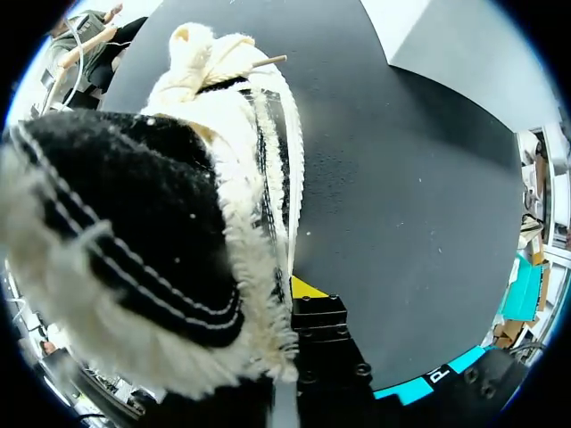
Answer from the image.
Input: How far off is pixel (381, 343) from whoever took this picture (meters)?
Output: Measured from the camera, pixel (381, 343) is 0.138 meters away.
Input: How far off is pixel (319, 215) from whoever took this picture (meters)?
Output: Measured from the camera, pixel (319, 215) is 0.132 meters away.
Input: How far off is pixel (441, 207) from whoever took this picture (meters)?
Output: Measured from the camera, pixel (441, 207) is 0.126 meters away.
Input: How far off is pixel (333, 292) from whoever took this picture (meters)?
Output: Measured from the camera, pixel (333, 292) is 0.136 meters away.
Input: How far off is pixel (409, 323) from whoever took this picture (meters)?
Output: Measured from the camera, pixel (409, 323) is 0.135 meters away.
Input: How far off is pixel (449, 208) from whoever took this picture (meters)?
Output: Measured from the camera, pixel (449, 208) is 0.125 meters away.
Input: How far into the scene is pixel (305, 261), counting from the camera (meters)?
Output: From where the picture was taken, pixel (305, 261) is about 0.135 meters away.
